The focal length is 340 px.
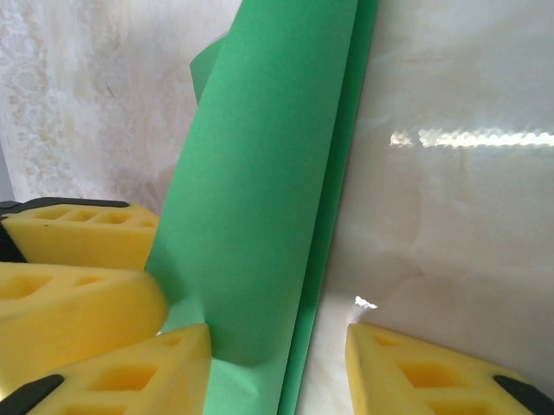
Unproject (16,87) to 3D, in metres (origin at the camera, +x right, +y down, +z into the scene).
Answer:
(-0.259, -0.123, 0.334)

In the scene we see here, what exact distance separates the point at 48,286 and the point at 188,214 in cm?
3.7

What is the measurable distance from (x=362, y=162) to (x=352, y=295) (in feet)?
0.117

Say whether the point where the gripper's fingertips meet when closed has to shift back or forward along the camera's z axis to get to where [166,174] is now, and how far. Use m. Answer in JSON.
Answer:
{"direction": "forward", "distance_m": 0.056}

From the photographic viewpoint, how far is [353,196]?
84 mm

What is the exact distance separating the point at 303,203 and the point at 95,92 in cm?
16.6

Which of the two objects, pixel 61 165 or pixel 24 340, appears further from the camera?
pixel 61 165

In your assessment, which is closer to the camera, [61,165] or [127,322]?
[127,322]

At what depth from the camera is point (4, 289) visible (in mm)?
80

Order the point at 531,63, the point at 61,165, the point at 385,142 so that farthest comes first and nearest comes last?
the point at 61,165
the point at 385,142
the point at 531,63

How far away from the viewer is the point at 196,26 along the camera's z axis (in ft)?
0.371

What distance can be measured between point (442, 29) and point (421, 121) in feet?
0.055

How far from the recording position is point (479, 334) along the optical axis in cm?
6.9

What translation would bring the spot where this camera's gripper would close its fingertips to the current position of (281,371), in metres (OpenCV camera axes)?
(0.001, 0.013, 0.009)

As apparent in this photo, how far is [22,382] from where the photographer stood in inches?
2.64

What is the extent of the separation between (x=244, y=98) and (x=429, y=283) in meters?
0.057

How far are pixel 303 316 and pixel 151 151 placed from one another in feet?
0.340

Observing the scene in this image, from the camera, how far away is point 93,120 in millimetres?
200

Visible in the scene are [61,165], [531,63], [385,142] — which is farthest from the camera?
[61,165]

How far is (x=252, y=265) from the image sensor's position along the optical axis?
84mm

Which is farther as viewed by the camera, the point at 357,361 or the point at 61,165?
the point at 61,165

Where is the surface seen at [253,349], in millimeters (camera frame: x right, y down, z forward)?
(-7, 38, 94)

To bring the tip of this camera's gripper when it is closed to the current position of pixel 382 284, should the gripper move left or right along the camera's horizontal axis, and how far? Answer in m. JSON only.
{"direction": "right", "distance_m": 0.025}

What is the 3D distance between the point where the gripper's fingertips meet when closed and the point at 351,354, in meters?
0.020

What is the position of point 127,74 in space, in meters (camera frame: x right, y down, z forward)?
(-0.069, -0.063, 0.156)

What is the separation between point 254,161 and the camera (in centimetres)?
7.5

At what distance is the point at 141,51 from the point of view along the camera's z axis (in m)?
0.142
